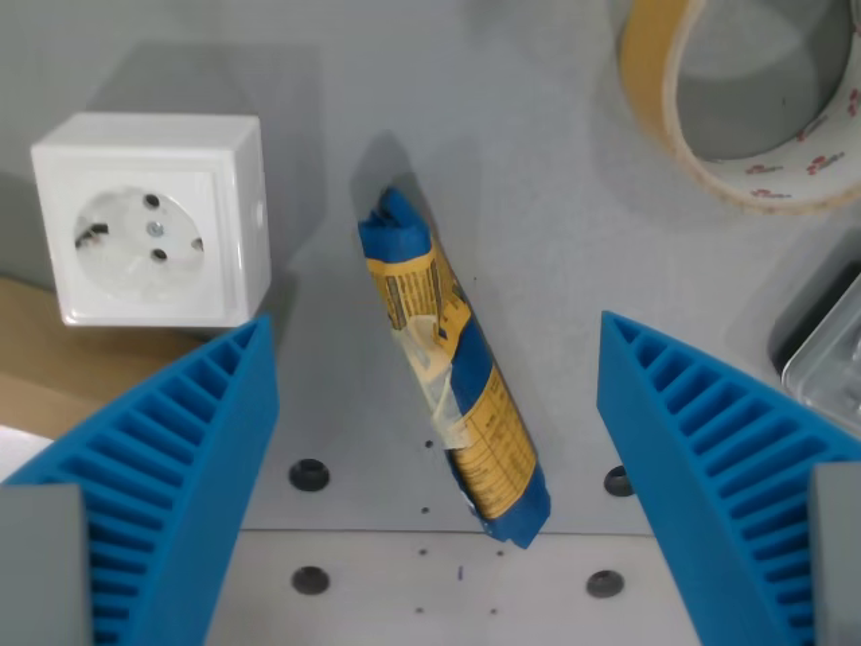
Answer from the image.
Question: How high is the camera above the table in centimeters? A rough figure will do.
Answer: 29 cm

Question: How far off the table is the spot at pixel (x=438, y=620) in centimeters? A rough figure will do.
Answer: 0 cm

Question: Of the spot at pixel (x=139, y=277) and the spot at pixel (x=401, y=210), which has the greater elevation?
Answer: the spot at pixel (x=139, y=277)

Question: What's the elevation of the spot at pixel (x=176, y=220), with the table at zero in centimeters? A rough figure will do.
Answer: 4 cm

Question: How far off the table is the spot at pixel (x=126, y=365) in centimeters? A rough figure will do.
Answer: 3 cm

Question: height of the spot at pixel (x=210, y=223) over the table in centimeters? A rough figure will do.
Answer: 5 cm

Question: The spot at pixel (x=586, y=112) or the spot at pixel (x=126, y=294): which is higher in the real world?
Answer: the spot at pixel (x=126, y=294)

